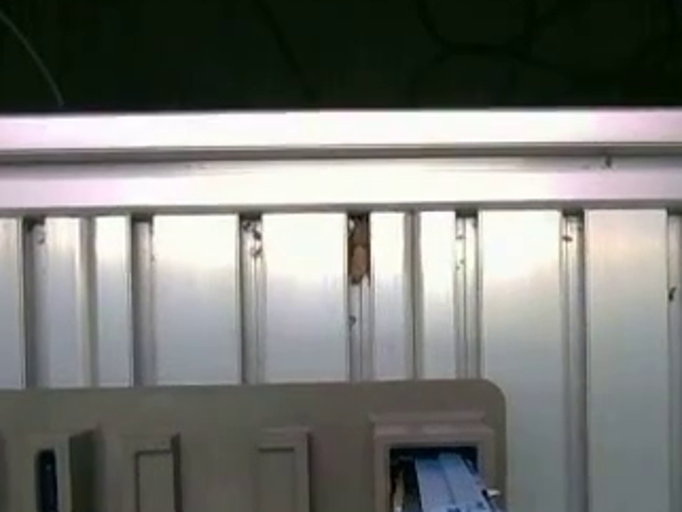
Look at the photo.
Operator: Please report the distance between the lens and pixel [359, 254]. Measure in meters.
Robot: 0.320 m
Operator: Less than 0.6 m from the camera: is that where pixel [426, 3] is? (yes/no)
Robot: no
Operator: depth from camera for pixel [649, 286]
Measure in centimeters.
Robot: 30.8 cm
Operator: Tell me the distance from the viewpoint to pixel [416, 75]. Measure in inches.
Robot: 45.5 in
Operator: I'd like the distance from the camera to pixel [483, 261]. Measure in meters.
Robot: 0.312 m
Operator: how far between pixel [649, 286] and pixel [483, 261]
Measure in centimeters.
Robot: 6.3 cm
